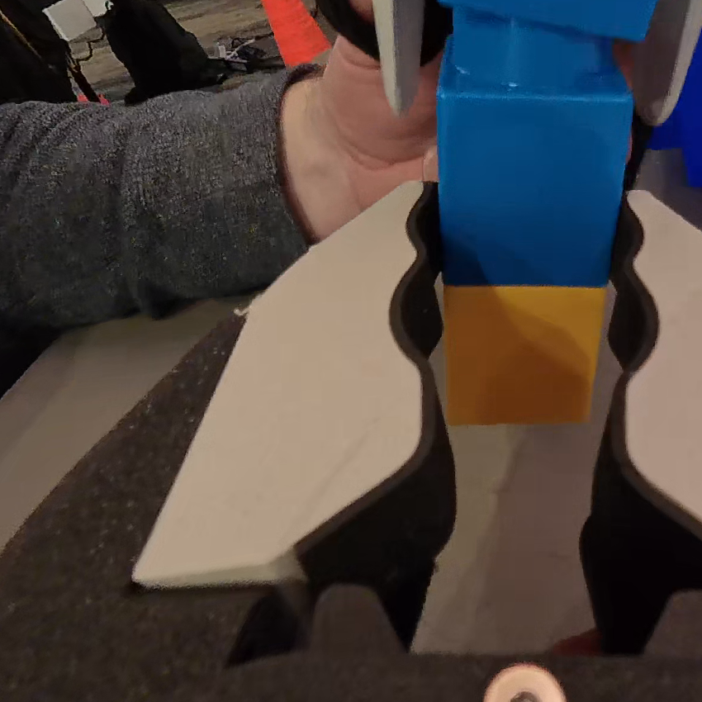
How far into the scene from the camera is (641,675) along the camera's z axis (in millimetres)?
51

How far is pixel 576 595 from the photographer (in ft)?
0.58

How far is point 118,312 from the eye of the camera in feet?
1.25

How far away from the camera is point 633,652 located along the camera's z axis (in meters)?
0.16

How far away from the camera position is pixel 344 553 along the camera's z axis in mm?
71

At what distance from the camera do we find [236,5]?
477.0cm

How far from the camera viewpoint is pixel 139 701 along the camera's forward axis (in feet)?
0.21

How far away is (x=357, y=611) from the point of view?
0.06 m

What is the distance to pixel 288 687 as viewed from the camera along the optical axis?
5.7cm
